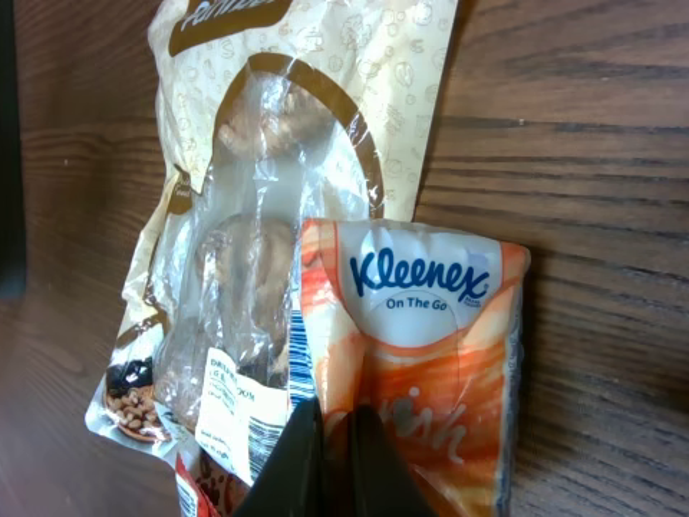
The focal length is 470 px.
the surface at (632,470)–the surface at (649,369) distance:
2.4 cm
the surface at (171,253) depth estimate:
19.8 cm
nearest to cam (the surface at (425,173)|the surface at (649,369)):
The surface at (649,369)
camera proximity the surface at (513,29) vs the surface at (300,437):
The surface at (300,437)
